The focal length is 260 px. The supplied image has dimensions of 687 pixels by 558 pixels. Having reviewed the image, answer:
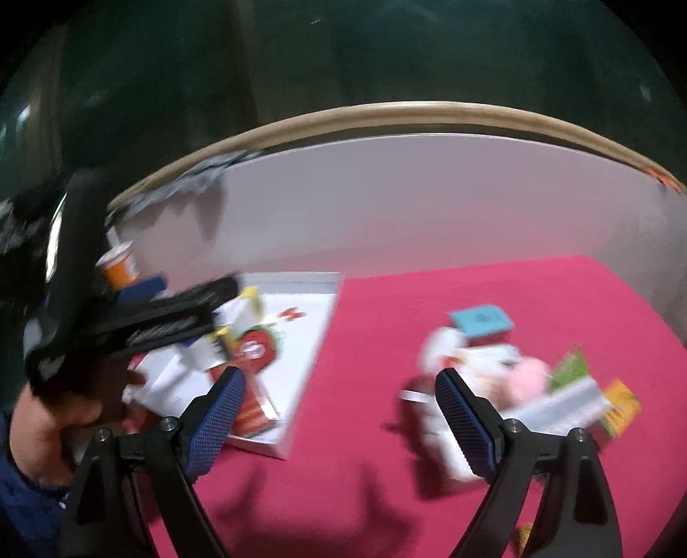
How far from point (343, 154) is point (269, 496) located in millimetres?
450

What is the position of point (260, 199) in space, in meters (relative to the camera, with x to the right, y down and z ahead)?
(-0.134, -0.163, 0.418)

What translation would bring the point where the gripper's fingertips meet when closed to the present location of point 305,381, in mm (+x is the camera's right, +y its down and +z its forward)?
(-41, 67, 174)

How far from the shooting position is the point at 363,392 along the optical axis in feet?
0.915

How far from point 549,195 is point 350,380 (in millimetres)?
475

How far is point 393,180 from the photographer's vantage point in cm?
38.3

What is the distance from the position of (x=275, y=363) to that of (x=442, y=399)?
0.888 ft

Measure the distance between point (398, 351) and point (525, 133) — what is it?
46.6cm

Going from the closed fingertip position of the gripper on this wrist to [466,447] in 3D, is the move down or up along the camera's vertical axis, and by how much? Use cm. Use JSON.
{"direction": "down", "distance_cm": 1.7}

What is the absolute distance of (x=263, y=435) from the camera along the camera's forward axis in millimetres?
244

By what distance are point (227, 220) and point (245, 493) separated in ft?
1.410

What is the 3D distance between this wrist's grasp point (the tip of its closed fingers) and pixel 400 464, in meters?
0.147

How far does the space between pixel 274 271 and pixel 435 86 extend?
1.835ft

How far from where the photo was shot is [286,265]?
48.1cm

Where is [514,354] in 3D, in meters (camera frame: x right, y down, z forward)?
(0.188, 0.064, 0.234)

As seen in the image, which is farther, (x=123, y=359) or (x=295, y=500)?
(x=295, y=500)

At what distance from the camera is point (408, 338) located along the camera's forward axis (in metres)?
0.338

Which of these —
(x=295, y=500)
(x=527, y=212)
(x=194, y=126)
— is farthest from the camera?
(x=194, y=126)

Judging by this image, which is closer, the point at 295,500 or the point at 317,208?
the point at 295,500

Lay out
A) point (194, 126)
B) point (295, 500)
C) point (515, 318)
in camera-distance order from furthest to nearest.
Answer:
1. point (194, 126)
2. point (515, 318)
3. point (295, 500)

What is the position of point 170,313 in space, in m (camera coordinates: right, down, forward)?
(-0.085, 0.009, 0.113)

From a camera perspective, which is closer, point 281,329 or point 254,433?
point 254,433

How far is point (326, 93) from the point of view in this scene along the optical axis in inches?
18.45

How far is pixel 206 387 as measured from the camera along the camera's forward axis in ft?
1.009

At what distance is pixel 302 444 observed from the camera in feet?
0.766

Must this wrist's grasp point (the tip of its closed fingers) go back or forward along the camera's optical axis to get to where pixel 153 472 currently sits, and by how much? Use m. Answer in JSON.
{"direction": "back", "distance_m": 0.082}

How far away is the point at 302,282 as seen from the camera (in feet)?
1.478
